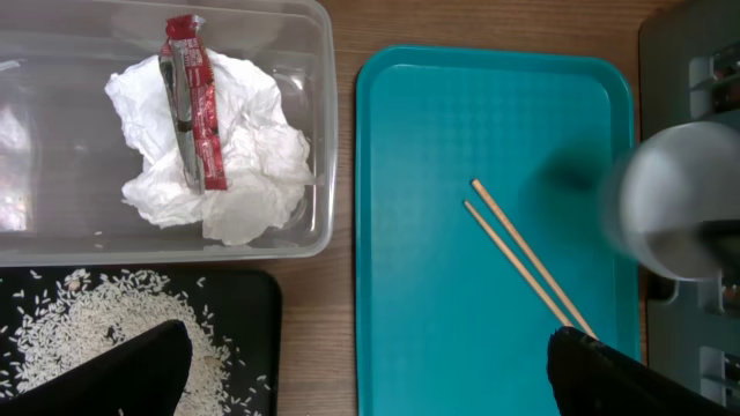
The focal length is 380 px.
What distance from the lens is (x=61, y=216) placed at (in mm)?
330

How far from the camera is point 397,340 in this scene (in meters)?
0.372

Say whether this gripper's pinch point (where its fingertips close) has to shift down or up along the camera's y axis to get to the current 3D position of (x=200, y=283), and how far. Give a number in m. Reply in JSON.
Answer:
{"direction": "down", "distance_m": 0.035}

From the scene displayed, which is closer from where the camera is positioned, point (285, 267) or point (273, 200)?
point (273, 200)

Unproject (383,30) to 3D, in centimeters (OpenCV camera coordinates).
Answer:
(1.3, -18.3, 38.3)

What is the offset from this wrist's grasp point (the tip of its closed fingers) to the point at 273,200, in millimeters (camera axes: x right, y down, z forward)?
(-85, -42, 236)

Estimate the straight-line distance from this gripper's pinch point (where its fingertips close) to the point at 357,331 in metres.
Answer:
0.278

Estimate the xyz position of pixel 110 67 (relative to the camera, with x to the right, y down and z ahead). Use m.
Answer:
(-0.238, -0.130, 0.339)

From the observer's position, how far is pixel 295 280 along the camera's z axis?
0.361 meters

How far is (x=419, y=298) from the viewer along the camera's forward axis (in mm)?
378

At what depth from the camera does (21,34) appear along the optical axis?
12.61 inches

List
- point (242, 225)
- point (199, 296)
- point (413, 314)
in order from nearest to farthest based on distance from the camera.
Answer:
point (242, 225)
point (199, 296)
point (413, 314)

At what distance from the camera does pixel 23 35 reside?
0.320 meters

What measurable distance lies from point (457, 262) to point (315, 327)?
15.6cm

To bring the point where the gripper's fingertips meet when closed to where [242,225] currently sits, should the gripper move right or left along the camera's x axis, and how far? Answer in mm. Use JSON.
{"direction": "left", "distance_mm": 109}

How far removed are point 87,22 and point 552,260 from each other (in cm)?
49.2

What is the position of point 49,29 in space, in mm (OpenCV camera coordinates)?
(-277, -155, 320)

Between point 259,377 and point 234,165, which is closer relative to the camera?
point 234,165

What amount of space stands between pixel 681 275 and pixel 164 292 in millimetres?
429

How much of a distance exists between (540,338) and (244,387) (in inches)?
11.91

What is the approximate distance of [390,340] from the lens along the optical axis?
14.62 inches

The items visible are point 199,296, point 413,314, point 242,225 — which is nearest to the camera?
point 242,225

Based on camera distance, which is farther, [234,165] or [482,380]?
[482,380]

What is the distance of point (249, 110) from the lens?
323 mm

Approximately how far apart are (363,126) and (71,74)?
26.8cm

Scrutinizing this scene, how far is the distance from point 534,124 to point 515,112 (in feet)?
0.084

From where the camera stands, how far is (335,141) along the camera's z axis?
0.358 metres
